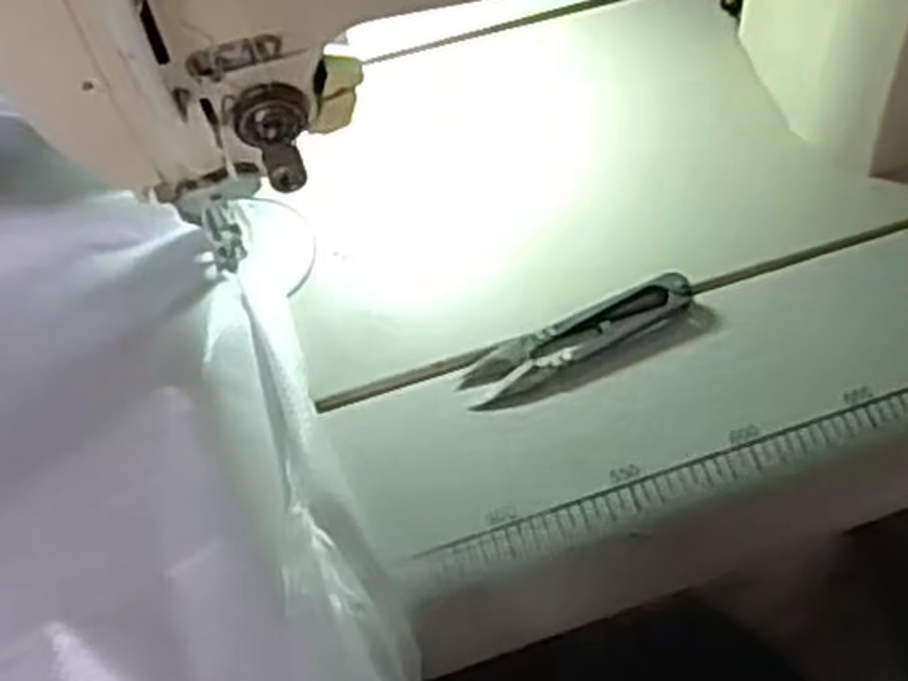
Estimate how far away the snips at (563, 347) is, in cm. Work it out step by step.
Edge pixels: (464, 391), (696, 292)
True span ≈ 10.5 cm
Span in the image = √((696 − 464)² + (391 − 292)²) = 252 px
Focal length ≈ 1140 px
Depth = focal length × true span / span in the image = 1140 × 10.5 / 252 = 47.5 cm
